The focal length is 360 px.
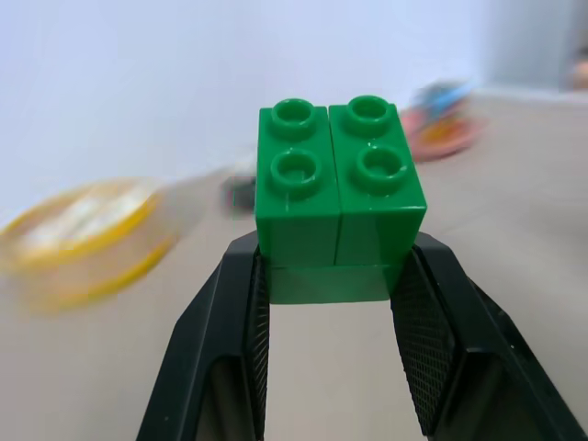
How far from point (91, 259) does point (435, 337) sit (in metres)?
0.362

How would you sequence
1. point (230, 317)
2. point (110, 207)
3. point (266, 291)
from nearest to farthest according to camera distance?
1. point (230, 317)
2. point (266, 291)
3. point (110, 207)

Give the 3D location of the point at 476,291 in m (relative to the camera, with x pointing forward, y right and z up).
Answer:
(0.066, 0.033, -0.013)

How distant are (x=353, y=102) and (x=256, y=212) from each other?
1.39 inches

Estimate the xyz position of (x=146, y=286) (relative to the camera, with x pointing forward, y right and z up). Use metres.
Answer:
(0.384, -0.157, -0.070)

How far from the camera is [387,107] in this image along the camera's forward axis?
83 millimetres

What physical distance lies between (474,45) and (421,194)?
950 millimetres

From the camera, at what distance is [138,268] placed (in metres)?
0.395

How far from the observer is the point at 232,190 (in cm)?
49.2

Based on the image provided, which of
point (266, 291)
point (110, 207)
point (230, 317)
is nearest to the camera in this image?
point (230, 317)

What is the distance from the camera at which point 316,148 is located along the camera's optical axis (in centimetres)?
8.2

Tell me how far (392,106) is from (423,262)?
3.8cm

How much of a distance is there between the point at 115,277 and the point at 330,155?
0.356 m

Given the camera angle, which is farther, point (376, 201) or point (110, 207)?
point (110, 207)

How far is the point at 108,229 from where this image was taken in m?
0.373

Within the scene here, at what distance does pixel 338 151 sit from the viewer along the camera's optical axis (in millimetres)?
80

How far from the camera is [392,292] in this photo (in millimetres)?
92

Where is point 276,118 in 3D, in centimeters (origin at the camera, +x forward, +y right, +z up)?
(8.1, -0.4, 2.3)

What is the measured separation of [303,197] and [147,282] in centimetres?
36.3

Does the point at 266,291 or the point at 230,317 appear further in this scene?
the point at 266,291

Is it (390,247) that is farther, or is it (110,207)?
(110,207)

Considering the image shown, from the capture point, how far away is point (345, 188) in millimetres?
74

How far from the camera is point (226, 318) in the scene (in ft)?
0.205
